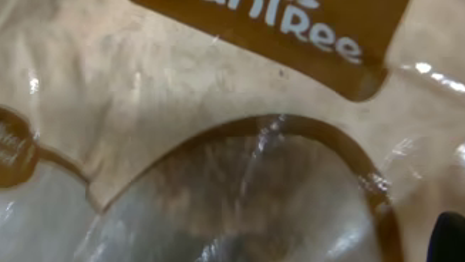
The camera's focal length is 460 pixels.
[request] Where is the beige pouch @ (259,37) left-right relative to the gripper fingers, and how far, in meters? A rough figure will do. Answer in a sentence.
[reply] With respect to the gripper tips, the lateral displacement of the beige pouch @ (259,37) is 0.02 m right.
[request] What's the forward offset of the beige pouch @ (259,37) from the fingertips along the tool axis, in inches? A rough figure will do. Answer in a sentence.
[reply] In the pointing direction, the distance still to close between the jaws and the beige pouch @ (259,37) is 2 in.
